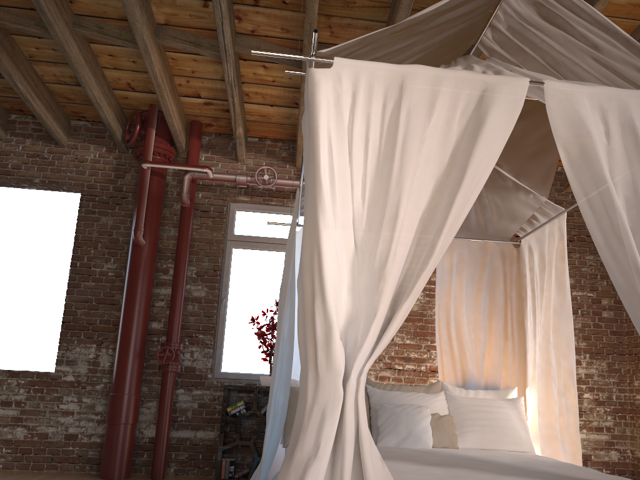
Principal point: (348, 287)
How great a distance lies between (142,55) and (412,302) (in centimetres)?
319

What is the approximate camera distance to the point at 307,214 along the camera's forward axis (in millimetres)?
2040

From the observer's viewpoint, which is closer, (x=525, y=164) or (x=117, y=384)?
(x=525, y=164)

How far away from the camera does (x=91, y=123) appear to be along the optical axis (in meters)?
5.54

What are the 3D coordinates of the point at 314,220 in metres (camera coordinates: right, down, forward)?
(-0.12, -0.24, 1.98)

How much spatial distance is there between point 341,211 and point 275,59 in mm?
2748

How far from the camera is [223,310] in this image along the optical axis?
5.44m

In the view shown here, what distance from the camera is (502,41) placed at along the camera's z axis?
2.78 metres

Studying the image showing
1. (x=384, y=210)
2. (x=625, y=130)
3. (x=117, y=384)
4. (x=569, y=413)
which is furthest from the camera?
(x=117, y=384)

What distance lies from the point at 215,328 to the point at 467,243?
2568 mm

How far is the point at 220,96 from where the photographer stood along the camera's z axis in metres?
5.00

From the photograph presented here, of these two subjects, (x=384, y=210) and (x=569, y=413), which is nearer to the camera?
(x=384, y=210)

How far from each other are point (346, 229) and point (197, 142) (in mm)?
3852

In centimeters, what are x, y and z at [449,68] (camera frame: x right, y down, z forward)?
(41, -89, 223)

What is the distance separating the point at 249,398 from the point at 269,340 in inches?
23.7

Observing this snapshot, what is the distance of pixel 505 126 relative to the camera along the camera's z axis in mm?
2155

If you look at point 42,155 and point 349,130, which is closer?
point 349,130

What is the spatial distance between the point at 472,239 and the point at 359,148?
8.23 ft

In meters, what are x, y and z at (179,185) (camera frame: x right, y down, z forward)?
(-1.70, -1.02, 5.54)

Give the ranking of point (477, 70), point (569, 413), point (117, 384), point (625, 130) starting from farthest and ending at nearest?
point (117, 384)
point (569, 413)
point (477, 70)
point (625, 130)

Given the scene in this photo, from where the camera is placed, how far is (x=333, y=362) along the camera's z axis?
1881mm

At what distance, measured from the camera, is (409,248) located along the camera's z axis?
205 cm

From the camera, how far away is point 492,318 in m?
4.36
